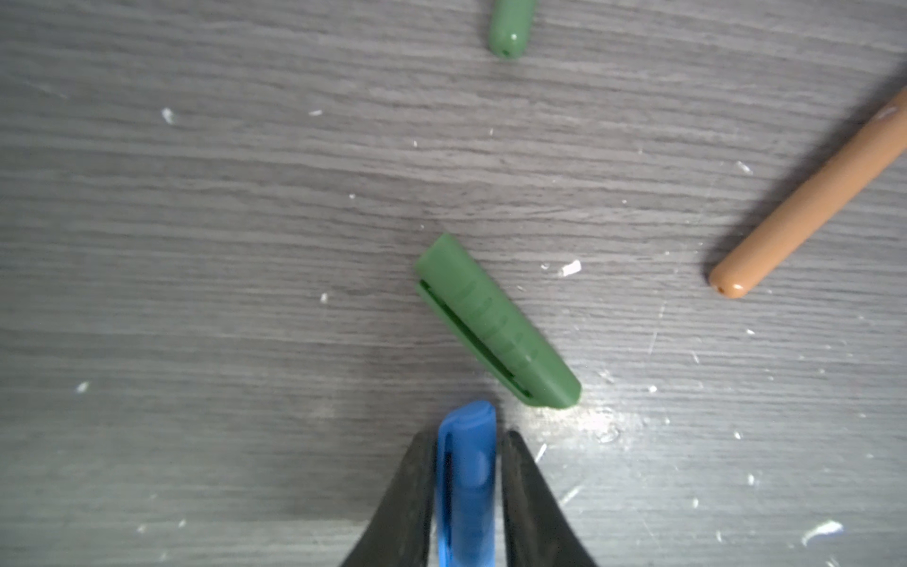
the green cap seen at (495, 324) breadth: 0.017 m
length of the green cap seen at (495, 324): 0.056 m
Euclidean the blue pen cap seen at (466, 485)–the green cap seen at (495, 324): 0.038 m
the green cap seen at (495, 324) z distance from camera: 0.083 m
